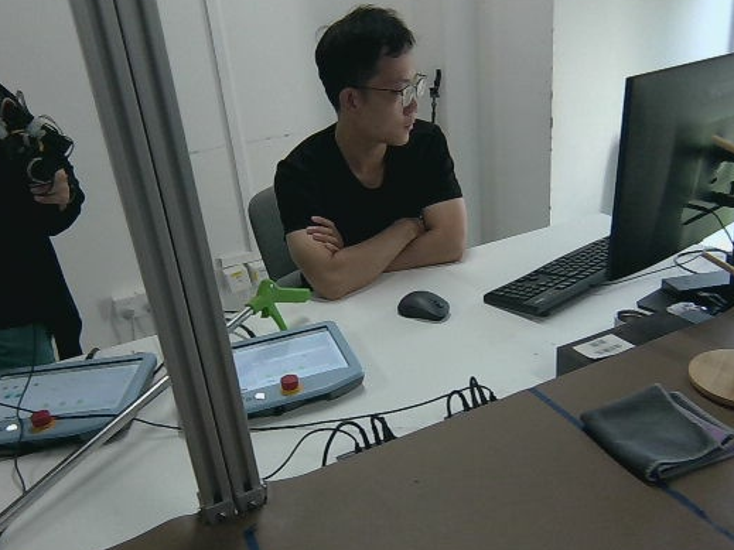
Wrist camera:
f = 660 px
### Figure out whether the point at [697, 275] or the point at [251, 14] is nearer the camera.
Going with the point at [697, 275].

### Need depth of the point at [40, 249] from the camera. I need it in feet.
Approximately 4.8 ft.

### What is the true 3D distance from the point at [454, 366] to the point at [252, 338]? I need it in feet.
roughly 1.2 ft

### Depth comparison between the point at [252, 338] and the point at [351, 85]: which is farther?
That's the point at [351, 85].

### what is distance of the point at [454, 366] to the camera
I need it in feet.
I'd estimate 3.6 ft.

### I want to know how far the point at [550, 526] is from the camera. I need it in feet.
2.1 ft from the camera.

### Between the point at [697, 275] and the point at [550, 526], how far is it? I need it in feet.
Roughly 2.8 ft in a straight line.

